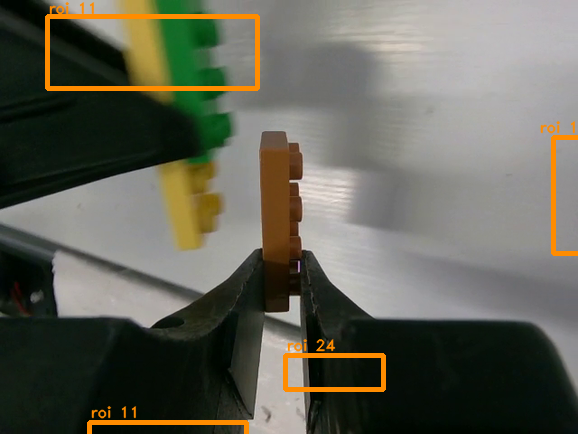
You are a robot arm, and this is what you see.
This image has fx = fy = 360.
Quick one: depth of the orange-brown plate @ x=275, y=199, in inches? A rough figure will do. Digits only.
5

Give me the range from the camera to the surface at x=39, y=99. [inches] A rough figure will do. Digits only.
4

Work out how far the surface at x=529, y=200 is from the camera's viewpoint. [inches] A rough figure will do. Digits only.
6

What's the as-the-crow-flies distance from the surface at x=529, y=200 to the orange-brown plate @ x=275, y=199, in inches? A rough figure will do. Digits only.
5

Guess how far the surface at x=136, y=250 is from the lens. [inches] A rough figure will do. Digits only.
12

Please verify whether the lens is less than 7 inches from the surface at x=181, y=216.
Yes.

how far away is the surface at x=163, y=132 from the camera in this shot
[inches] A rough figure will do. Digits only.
4

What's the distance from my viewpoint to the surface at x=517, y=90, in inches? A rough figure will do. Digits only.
6

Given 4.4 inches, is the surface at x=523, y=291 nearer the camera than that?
No.

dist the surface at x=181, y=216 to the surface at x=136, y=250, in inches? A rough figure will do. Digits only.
8

